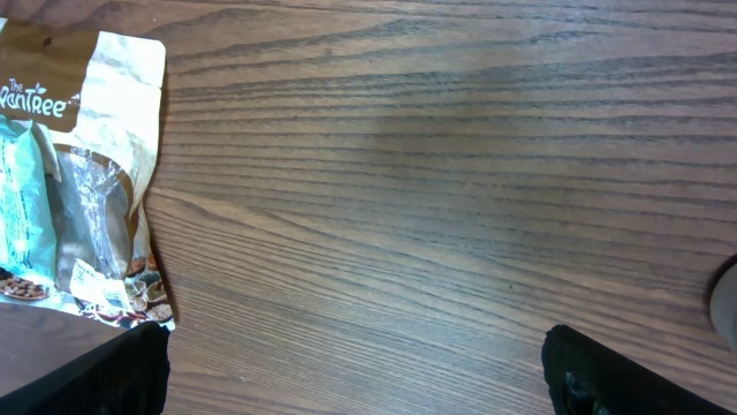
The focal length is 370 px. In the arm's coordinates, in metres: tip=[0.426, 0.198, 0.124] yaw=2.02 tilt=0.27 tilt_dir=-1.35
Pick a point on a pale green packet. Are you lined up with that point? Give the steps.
Pale green packet: pixel (27, 228)
Where the gripper would land: (426, 188)
Offset right in the picture ≈ -0.271 m
Offset up in the picture ≈ -0.041 m
Picture right, in the arm's axes = (cos(yaw), sin(yaw)) = (cos(2.02), sin(2.02)) = (-0.434, 0.901)
Picture up, in the arm's axes = (-sin(yaw), cos(yaw)) = (-0.901, -0.434)
Move = offset right · picture right + offset up · picture up = -0.271 · (-0.434, 0.901) + (-0.041) · (-0.901, -0.434) = (0.155, -0.226) m
New position = tip + move = (0.426, 0.198) + (0.155, -0.226) = (0.581, -0.028) m
Distance to move = √(0.155² + (-0.226)²) = 0.274 m
Lined up (within 0.02 m)? 0.274 ≥ 0.02, so no
